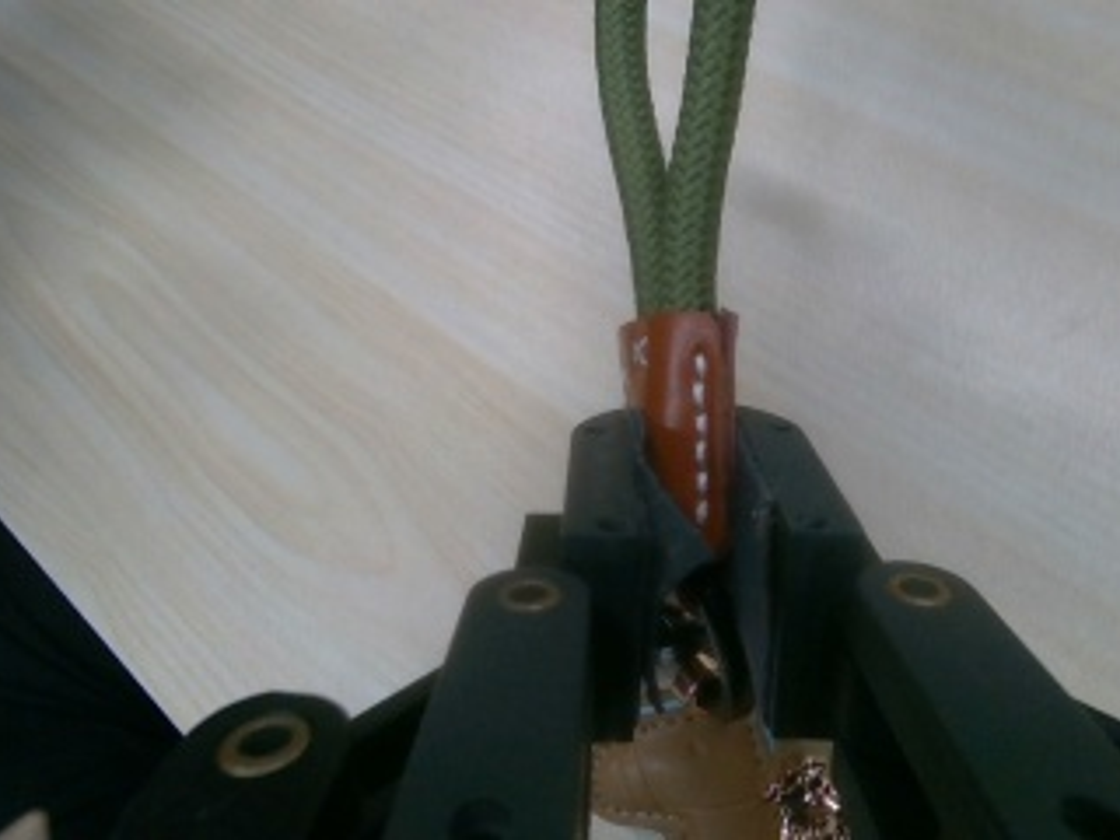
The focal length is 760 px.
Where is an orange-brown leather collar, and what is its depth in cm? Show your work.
Position in the image: (677, 397)
Edge pixels: (679, 313), (679, 502)
Size in the image = 502 - 313 = 189 px
Real size ≈ 2.2 cm
Depth = focal length * real size / size in the image = 760 * 2.2 / 189 = 8.8 cm
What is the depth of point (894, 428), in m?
0.14
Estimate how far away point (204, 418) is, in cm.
18.4
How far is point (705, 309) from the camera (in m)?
0.09
